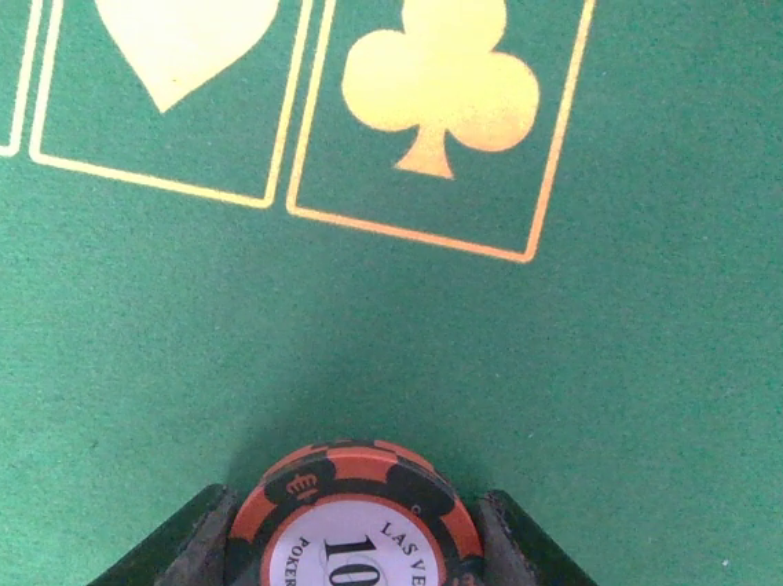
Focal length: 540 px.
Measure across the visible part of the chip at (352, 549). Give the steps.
Actual size ≈ 3.2 cm
Edges: (227, 551), (480, 548)
Size in pixels = √((480 - 227)² + (551 - 548)²) = 253 px
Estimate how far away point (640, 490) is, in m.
0.094
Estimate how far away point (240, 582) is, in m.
0.060
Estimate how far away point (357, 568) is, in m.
0.080
